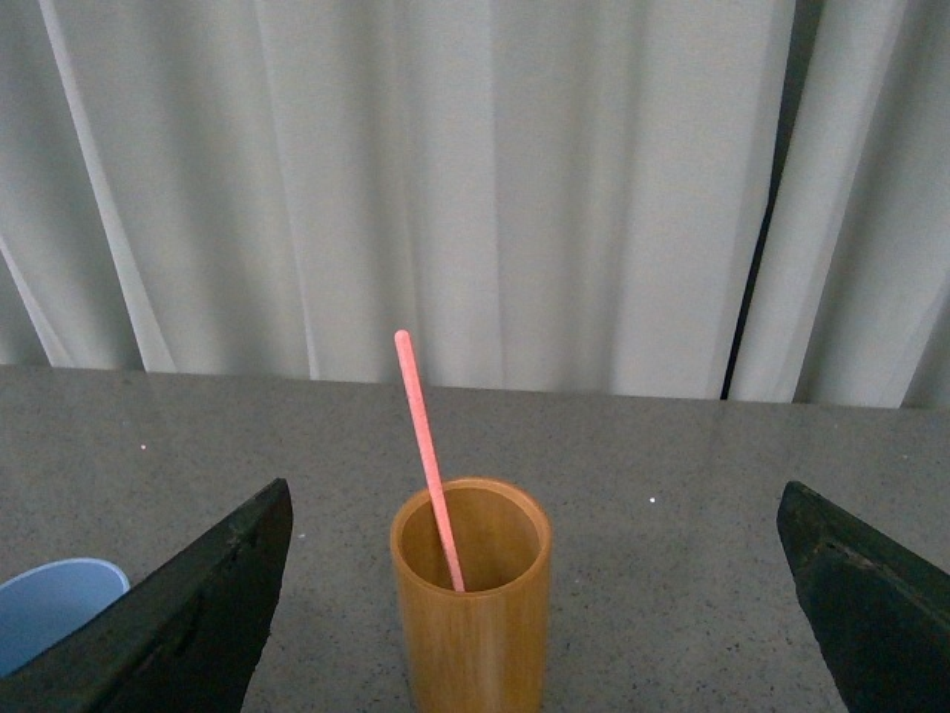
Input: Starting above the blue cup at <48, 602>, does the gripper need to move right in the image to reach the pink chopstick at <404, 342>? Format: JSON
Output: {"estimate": "yes"}
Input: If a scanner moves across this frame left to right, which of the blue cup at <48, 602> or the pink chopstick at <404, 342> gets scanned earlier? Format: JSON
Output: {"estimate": "the blue cup"}
